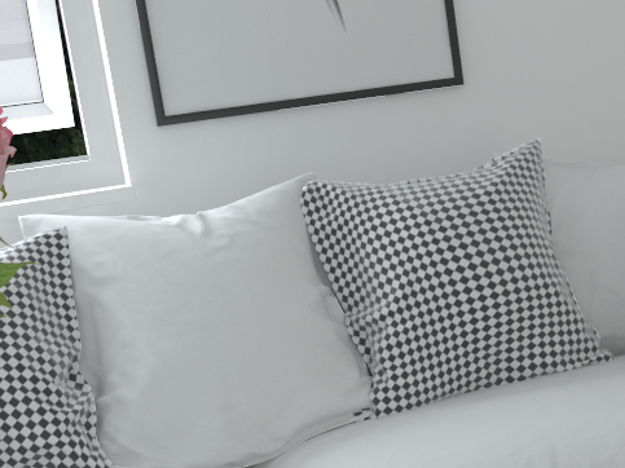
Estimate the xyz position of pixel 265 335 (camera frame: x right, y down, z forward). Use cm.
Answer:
(-8, 18, 206)

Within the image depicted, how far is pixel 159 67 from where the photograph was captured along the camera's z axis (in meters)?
2.55

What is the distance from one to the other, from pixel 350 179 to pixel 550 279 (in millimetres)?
656

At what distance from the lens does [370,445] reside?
192 cm

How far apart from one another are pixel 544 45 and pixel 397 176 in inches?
19.2

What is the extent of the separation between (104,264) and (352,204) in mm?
487

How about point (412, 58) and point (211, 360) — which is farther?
point (412, 58)

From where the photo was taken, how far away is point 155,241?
2159 millimetres

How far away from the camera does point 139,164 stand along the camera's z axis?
256 centimetres

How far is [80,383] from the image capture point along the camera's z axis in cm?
207

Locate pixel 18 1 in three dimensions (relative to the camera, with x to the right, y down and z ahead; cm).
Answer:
(-70, -55, 286)

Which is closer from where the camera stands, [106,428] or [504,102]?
[106,428]

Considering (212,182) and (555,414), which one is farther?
(212,182)

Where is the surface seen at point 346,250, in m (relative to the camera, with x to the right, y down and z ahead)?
(0.07, 0.03, 2.24)

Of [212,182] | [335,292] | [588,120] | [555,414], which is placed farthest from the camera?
[588,120]

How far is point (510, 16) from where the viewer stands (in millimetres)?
2749

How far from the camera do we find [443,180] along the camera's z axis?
7.55 ft

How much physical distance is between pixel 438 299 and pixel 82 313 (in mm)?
656

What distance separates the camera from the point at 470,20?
8.94 feet

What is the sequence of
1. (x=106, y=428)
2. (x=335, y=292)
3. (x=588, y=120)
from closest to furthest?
(x=106, y=428)
(x=335, y=292)
(x=588, y=120)

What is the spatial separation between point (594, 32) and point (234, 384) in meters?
1.37

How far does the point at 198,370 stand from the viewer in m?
2.02

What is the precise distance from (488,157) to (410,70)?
0.28 meters
